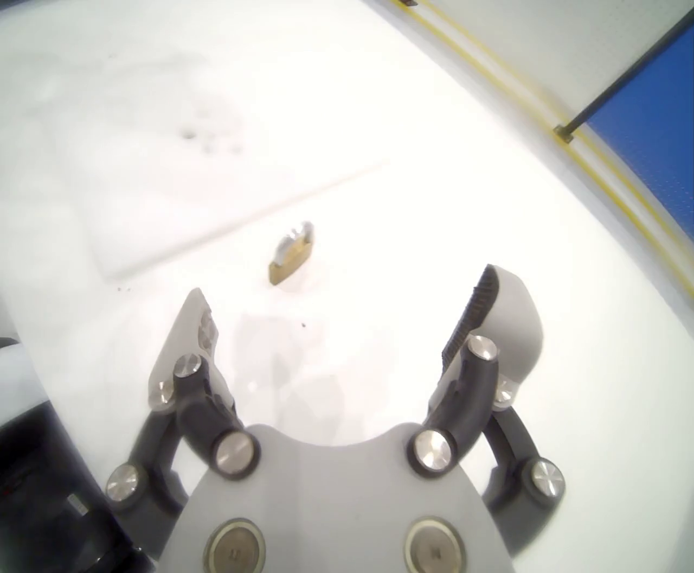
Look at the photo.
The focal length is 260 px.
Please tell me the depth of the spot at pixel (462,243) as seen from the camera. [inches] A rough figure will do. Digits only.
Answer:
12
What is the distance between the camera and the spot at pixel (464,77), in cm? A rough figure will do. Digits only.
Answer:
153
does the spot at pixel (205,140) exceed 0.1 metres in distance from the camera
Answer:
Yes.
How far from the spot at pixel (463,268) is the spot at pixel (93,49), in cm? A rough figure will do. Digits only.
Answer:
51
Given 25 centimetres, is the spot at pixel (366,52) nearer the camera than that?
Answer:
No.
